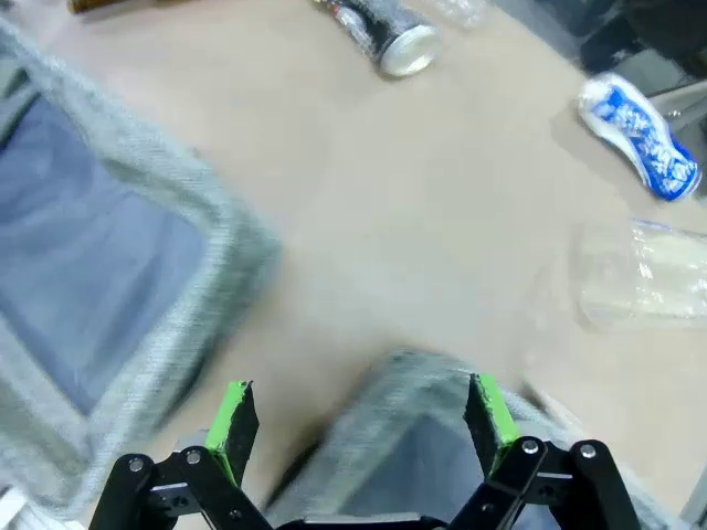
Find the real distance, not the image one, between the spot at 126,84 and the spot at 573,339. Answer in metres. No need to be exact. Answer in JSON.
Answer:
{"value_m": 0.41}
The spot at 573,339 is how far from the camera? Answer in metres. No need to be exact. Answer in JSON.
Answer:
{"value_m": 0.27}
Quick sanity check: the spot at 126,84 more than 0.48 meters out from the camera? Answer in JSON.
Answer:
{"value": false}
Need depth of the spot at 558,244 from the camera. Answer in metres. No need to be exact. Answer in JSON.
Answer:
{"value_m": 0.28}
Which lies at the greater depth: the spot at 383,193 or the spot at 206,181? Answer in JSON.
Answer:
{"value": "spot at 383,193"}
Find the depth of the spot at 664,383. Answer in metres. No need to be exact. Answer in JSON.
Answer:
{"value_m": 0.28}
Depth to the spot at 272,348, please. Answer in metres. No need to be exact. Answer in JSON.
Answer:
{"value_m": 0.25}
